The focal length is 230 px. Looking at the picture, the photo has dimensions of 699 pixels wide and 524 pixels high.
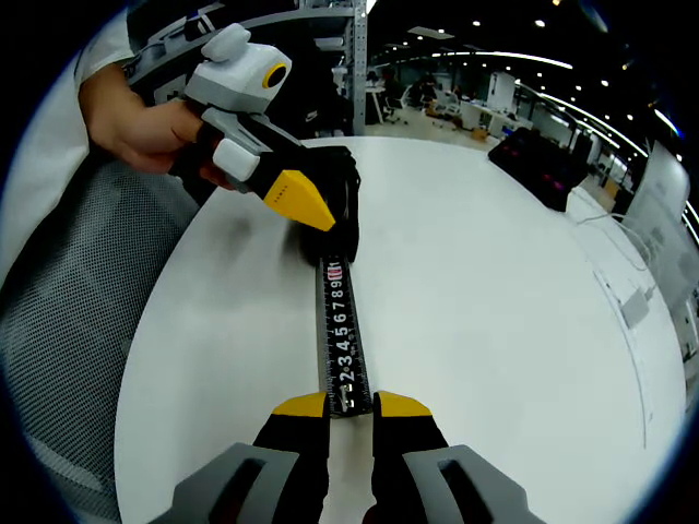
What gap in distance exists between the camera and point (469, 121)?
297.8 cm

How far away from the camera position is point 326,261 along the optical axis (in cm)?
18.3

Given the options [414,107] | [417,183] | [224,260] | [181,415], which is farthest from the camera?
[414,107]

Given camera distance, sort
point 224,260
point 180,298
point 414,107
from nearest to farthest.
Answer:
point 180,298 < point 224,260 < point 414,107

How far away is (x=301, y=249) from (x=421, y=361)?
0.468 ft

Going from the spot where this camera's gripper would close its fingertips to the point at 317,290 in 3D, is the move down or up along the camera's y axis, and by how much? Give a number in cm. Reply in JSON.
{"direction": "up", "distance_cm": 5.1}

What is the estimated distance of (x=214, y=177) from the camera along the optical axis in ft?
0.530

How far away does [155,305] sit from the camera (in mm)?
161

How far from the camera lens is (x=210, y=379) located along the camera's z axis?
0.416ft

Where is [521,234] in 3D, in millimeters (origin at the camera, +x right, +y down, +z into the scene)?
(224, -57, 241)

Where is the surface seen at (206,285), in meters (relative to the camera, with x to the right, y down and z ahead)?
(-0.130, 0.007, 0.179)

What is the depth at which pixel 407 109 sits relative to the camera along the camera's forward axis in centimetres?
367.0

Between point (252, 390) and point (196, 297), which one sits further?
point (196, 297)

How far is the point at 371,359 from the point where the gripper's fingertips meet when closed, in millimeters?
22

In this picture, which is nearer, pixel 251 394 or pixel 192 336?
pixel 251 394

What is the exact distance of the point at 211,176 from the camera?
161 millimetres

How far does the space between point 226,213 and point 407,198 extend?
23.2 cm

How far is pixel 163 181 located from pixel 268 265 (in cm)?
22.8

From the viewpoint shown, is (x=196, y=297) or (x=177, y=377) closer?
(x=177, y=377)

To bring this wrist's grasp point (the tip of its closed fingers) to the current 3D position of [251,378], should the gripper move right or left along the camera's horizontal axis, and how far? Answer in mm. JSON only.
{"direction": "left", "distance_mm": 70}

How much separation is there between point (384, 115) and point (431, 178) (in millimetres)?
3776

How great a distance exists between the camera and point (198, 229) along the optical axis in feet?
0.786

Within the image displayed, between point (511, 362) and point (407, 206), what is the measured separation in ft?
0.653

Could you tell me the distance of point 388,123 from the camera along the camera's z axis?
2888 millimetres

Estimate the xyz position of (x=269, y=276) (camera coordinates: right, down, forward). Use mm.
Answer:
(-70, 0, 186)

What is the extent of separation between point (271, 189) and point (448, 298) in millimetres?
157

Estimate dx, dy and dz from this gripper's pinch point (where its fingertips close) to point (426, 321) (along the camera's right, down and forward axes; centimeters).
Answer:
(5.1, -2.9, 3.7)
